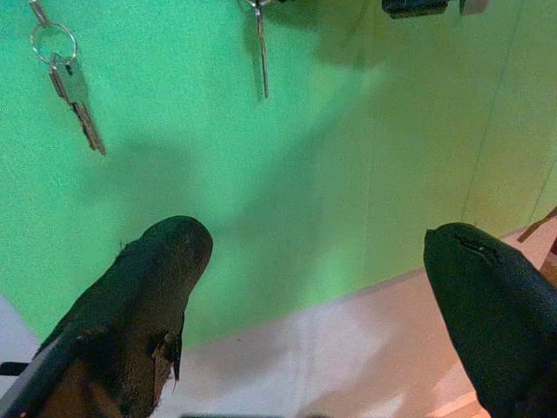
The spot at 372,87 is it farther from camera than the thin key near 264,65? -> Yes.
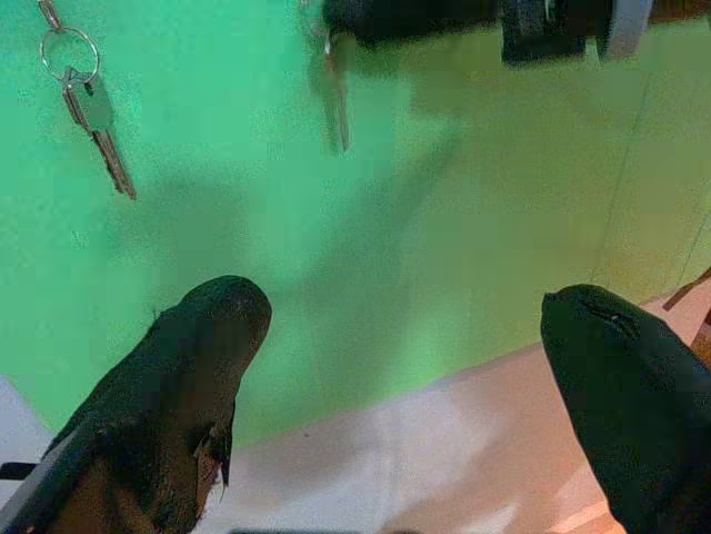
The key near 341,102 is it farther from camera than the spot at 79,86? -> Yes.
